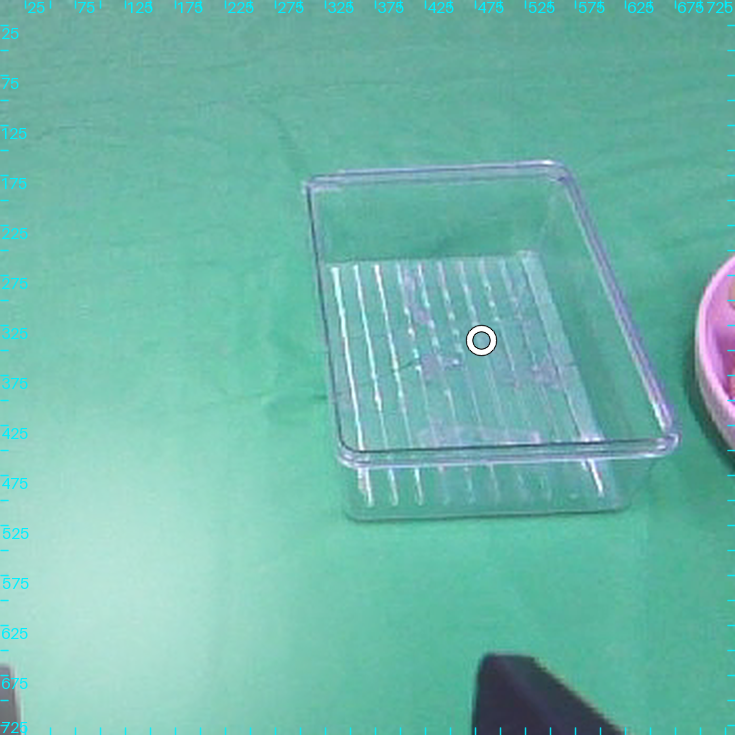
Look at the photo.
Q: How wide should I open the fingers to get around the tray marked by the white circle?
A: 13.7 centimeters
